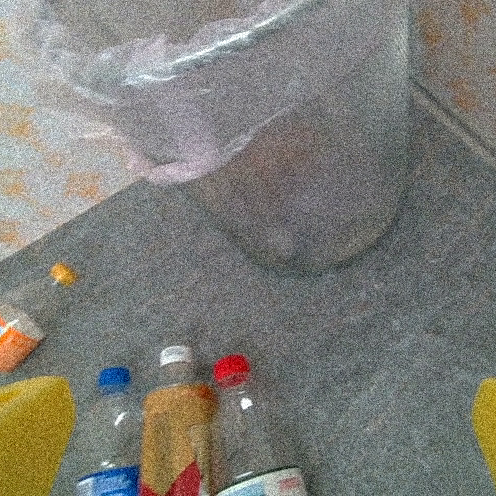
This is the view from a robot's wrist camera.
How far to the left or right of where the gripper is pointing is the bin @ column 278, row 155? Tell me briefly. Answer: 0.4 centimetres right, approximately.
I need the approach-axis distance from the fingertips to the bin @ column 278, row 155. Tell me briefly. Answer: About 19.1 centimetres.
